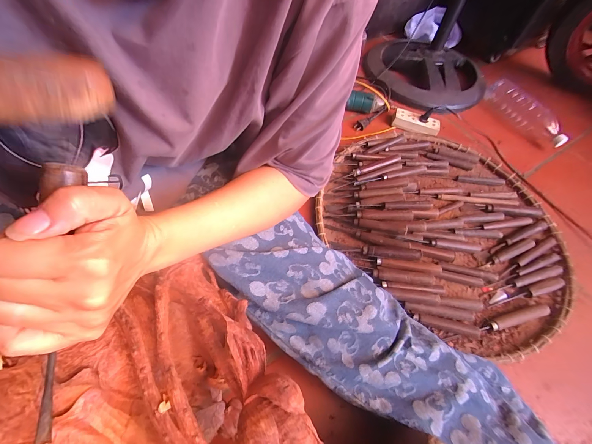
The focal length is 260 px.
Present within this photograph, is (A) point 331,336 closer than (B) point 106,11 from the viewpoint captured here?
No

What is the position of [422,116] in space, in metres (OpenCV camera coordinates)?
(0.340, -0.282, 0.694)

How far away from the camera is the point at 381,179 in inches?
23.03

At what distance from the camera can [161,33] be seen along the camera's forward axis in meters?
0.163

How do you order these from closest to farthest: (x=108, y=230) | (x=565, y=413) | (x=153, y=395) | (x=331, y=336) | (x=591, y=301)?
(x=108, y=230), (x=153, y=395), (x=331, y=336), (x=565, y=413), (x=591, y=301)

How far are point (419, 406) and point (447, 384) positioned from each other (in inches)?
1.79

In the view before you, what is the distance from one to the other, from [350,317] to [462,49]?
107.8 centimetres

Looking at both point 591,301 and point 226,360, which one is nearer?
point 226,360

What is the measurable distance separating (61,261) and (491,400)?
48.2cm

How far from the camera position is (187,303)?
235 millimetres

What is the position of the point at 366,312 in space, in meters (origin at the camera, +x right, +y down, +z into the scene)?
(0.086, 0.111, 0.315)

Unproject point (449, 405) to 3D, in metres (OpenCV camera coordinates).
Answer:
(0.185, 0.221, 0.312)

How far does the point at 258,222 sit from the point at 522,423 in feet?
1.326

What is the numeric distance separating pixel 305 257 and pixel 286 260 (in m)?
0.025

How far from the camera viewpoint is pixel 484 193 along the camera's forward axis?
0.621 metres

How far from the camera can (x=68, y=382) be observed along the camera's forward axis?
0.581ft

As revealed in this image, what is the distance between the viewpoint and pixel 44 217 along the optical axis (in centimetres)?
13.3

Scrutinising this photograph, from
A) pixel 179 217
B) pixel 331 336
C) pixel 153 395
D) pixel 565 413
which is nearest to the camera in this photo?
pixel 153 395

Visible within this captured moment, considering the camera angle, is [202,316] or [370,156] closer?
[202,316]

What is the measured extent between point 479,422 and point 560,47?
3.093 ft

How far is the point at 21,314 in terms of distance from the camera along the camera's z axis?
13.7 centimetres

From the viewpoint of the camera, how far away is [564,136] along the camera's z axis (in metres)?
0.639

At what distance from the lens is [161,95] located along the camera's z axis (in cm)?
19.0
